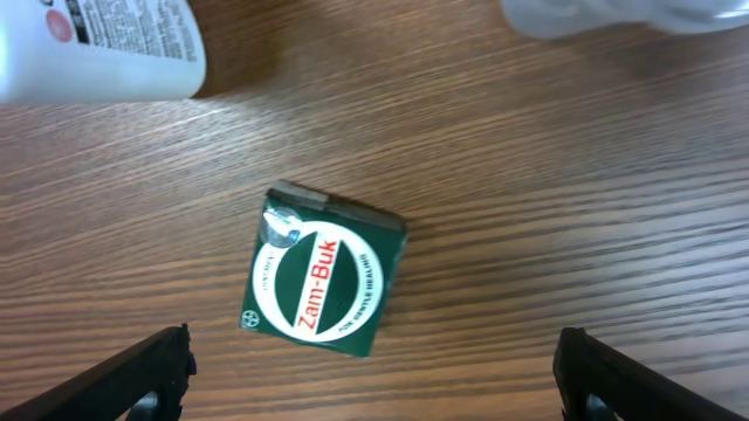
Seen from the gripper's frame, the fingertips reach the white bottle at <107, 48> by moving 7.0 cm left, 6.7 cm up and 3.7 cm forward.
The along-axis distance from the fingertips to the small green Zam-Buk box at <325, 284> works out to 5.9 cm.
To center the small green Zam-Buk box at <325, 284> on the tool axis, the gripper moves 2.0 cm left and 2.5 cm down.
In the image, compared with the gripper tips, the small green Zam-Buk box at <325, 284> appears higher.
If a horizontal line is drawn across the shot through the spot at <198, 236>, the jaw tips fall below it.
